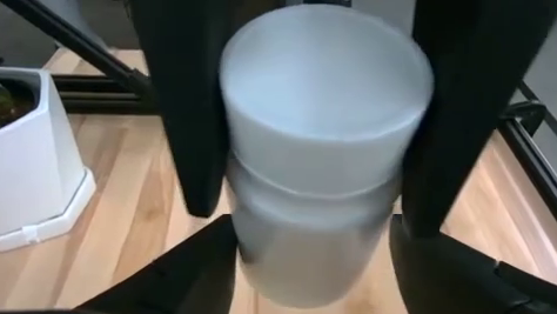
Operator: how far away is the spot at [67, 165] from the camera in this shot
(Unit: meters) Just the number.
Robot: 0.400
Operator: Quick one: the spot at [74, 288] nearer the lens than the spot at [525, 21]? Yes or no?
Robot: no
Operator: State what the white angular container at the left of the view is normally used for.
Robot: It is normally used for holding a growing plant.
Operator: With the white pill bottle at [317, 161] as zero, what's the depth of the pot at [8, 161], in meters? Just the number.
Robot: 0.274
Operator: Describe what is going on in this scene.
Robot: A gripper with black fingers is holding a smooth, pale, rounded object with a groove around it. Below is a light wooden surface with a white angular planter on the left and black bars or rails near the edges.
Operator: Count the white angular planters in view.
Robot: Just one.
Operator: How far into the scene is the spot at [140, 261], counting from the camera, in meters? Just the number.
Robot: 0.390
